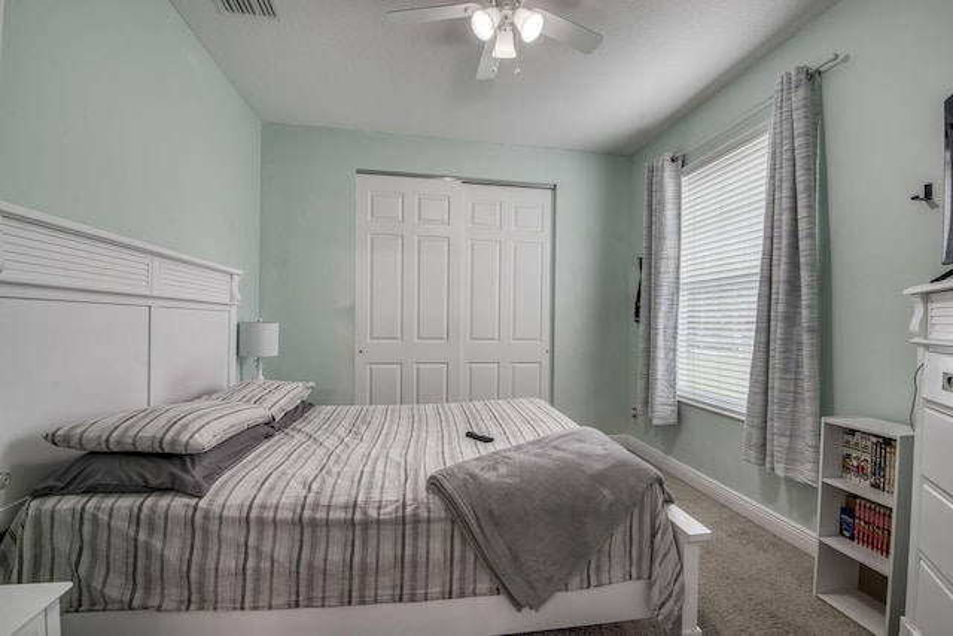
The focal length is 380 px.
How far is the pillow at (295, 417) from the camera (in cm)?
212.9
